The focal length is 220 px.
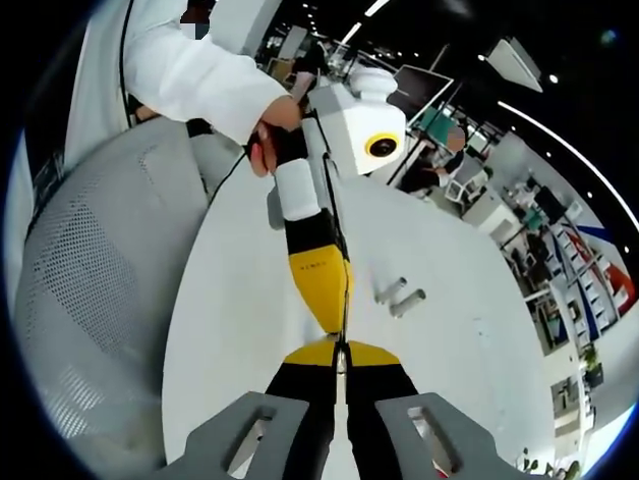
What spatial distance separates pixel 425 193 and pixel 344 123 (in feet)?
8.318

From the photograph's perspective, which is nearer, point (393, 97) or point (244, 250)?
point (244, 250)

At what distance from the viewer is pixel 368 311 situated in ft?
1.012

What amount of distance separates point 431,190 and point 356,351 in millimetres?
2472

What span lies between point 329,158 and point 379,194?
44.6 centimetres

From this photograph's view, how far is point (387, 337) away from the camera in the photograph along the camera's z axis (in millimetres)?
287

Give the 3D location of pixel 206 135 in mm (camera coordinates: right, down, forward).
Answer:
(-514, -472, 792)

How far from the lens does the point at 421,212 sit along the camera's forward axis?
0.623 m

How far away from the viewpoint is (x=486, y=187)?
265.8cm

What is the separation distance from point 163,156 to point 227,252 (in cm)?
16.2

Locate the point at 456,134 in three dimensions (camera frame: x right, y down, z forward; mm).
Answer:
(1193, -954, 1463)

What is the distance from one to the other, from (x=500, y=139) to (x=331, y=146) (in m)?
6.526

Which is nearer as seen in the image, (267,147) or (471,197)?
(267,147)

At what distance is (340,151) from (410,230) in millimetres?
425

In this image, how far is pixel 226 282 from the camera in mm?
254

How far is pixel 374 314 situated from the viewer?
308 mm

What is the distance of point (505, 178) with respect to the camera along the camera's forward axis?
3674 mm

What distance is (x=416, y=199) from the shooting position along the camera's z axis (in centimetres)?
67.5

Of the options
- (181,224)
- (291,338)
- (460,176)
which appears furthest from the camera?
(460,176)

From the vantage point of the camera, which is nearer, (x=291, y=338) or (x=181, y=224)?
(x=291, y=338)

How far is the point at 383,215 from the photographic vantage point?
50.7 cm

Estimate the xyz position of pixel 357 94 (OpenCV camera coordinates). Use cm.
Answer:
(2.7, -11.0, 13.5)

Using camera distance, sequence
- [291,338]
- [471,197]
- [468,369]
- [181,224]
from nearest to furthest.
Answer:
[291,338], [181,224], [468,369], [471,197]
